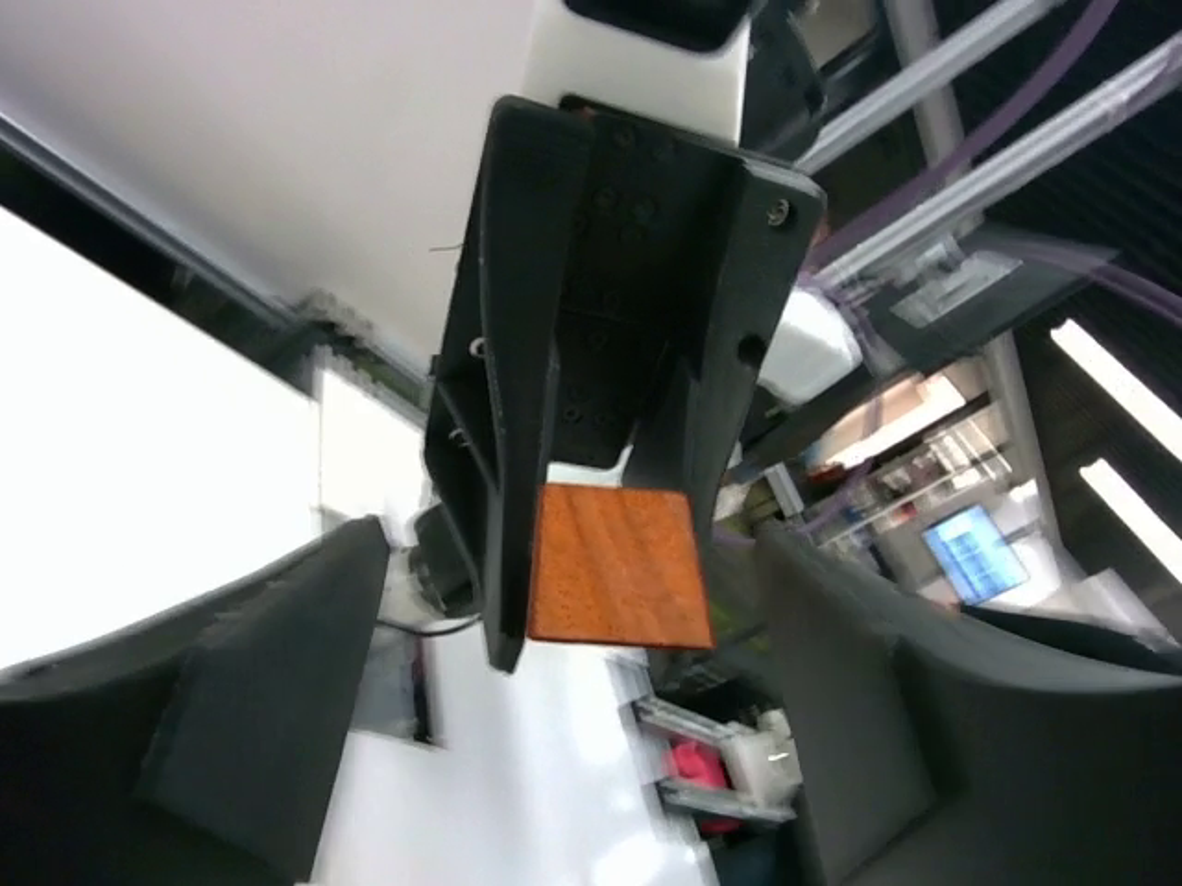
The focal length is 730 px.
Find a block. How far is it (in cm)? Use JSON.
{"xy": [619, 563], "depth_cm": 12.9}
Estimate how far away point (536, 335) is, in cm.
16.2
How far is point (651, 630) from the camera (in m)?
0.12
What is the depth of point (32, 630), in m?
0.40
